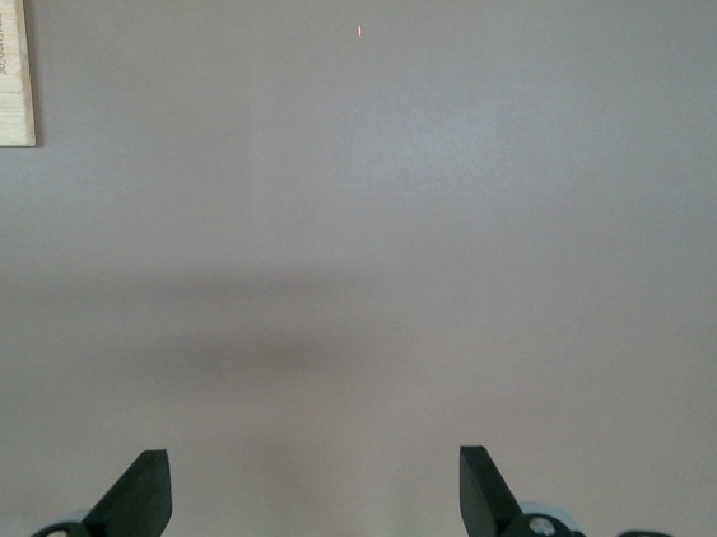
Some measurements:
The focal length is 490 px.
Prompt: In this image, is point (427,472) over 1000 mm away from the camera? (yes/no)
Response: No.

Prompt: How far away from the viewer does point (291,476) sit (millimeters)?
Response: About 688 mm.

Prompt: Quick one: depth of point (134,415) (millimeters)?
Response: About 675 mm.

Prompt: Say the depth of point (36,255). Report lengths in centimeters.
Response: About 64.1 cm.

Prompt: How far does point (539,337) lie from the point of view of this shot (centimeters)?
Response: About 65.7 cm.

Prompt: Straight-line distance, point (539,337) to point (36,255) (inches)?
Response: About 26.7 in.

